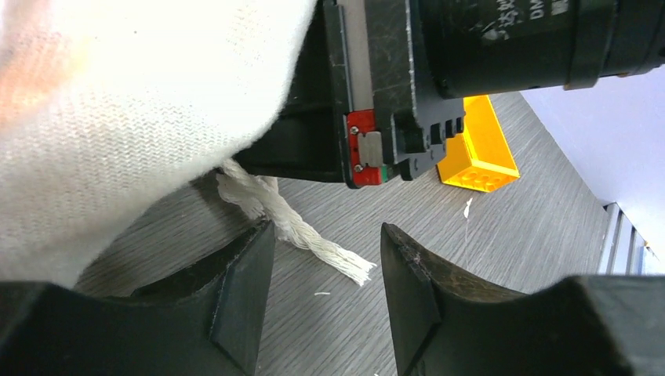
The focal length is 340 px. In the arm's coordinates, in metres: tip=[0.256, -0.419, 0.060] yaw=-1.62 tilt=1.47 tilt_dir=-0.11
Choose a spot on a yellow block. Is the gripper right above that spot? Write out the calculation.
Yellow block: pixel (477, 168)
Spot straight below the gripper: (326, 230)
Offset right in the picture ≈ 0.138 m
Offset up in the picture ≈ 0.092 m
Picture right, in the arm's axes = (cos(yaw), sin(yaw)) = (cos(-1.62), sin(-1.62)) = (-0.049, -0.999)
Picture up, in the arm's axes = (-sin(yaw), cos(yaw)) = (0.999, -0.049)
Move = offset right · picture right + offset up · picture up = 0.138 · (-0.049, -0.999) + 0.092 · (0.999, -0.049) = (0.085, -0.142) m
Target = tip + move = (0.256, -0.419) + (0.085, -0.142) = (0.341, -0.561) m
Distance to move = √(0.085² + (-0.142)²) = 0.165 m
Lined up (within 0.02 m)? 0.165 ≥ 0.02, so no
